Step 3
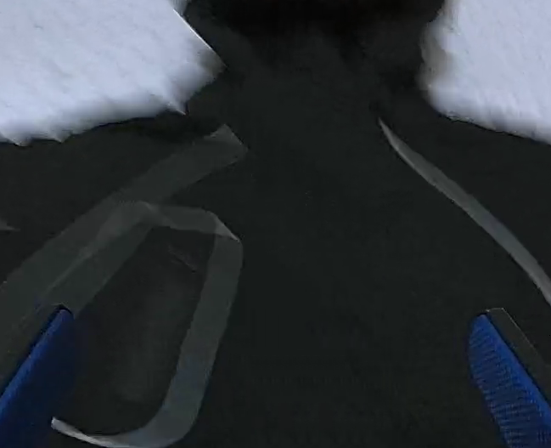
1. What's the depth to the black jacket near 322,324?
27.9cm or so.
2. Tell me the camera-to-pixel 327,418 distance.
Pixel 327,418 sits about 23.5cm away.
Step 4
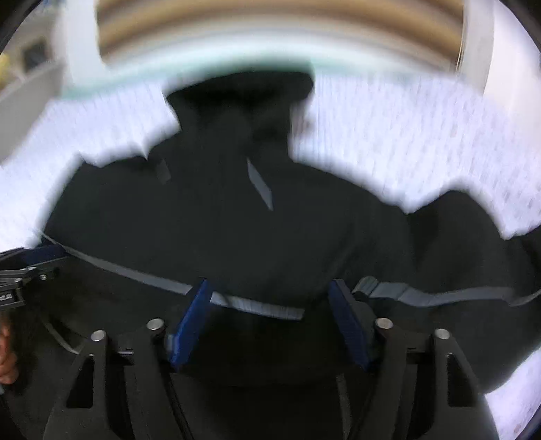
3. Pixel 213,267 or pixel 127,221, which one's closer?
Pixel 213,267 is in front.
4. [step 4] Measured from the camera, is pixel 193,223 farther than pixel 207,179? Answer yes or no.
No.
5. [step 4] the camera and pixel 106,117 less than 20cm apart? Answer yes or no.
No.
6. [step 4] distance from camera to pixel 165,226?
Its depth is about 23.9cm.
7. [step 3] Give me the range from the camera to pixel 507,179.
The camera is 34.4cm from pixel 507,179.
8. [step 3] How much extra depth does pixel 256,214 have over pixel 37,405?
About 26.7cm further away.
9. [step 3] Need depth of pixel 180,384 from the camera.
That's 25.6cm.
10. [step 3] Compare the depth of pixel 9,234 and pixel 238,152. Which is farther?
That's pixel 238,152.
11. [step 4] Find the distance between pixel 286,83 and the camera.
Around 31.8cm.
